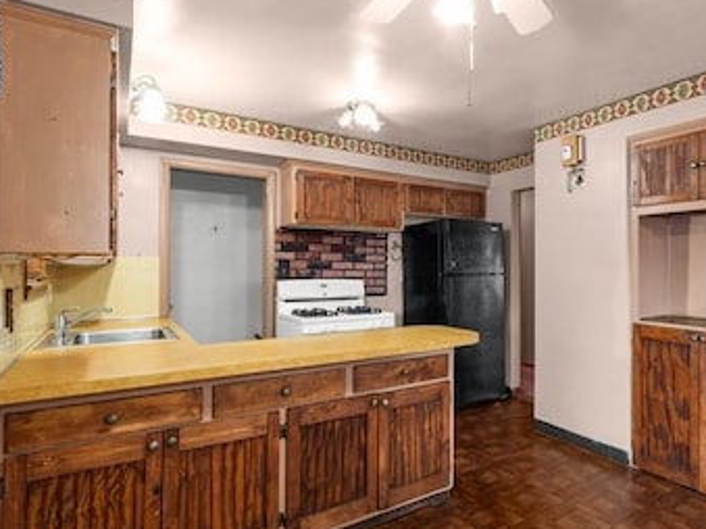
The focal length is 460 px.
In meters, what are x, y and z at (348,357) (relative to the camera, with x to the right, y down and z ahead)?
(0.02, 0.40, 2.04)

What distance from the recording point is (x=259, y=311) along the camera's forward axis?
4673mm

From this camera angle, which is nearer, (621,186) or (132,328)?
(621,186)

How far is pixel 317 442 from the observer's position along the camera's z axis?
208cm

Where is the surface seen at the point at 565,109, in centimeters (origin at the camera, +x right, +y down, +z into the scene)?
(153, -110, 303)

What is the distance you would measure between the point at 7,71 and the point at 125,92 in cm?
96

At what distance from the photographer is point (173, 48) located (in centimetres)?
268

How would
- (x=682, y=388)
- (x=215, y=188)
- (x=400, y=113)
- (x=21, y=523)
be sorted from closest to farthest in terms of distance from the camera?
1. (x=21, y=523)
2. (x=682, y=388)
3. (x=400, y=113)
4. (x=215, y=188)

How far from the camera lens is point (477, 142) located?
13.2ft

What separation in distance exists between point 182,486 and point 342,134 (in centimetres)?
292

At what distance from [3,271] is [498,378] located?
3567 mm

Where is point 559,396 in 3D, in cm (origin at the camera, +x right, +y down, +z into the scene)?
(157, 99, 319)

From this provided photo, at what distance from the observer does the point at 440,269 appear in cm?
402

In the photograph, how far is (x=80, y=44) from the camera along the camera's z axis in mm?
1996

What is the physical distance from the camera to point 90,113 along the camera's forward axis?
2.00m

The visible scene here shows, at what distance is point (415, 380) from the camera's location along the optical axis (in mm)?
2274

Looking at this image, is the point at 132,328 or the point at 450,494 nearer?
the point at 450,494

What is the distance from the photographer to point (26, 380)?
1.78 meters

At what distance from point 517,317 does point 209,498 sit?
337cm

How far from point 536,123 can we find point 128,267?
3.24m

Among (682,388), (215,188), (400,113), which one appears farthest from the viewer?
(215,188)

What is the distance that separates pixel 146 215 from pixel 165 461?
246cm

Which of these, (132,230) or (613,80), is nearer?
(613,80)
